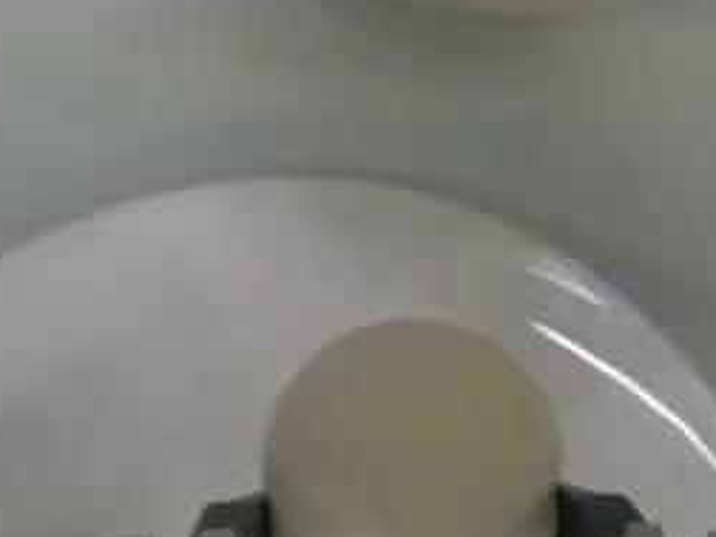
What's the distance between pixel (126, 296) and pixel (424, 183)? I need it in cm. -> 10.1 cm
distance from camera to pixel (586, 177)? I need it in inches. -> 12.3 in
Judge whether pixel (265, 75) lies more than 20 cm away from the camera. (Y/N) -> Y
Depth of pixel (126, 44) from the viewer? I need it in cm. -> 29.2 cm
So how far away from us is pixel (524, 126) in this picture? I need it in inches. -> 12.2 in
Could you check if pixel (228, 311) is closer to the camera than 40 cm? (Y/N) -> Y
